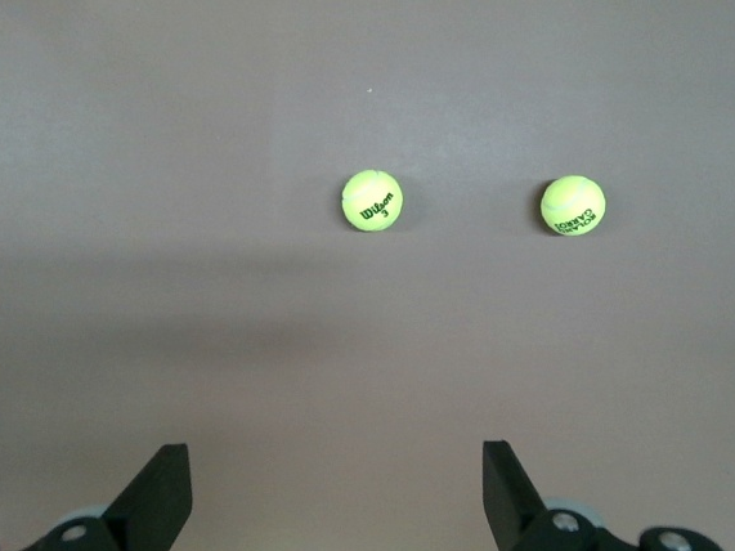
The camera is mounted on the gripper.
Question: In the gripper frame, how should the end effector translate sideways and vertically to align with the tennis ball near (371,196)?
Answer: right: 1.6 cm; up: 9.5 cm

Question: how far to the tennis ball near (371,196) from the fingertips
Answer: 40.2 cm

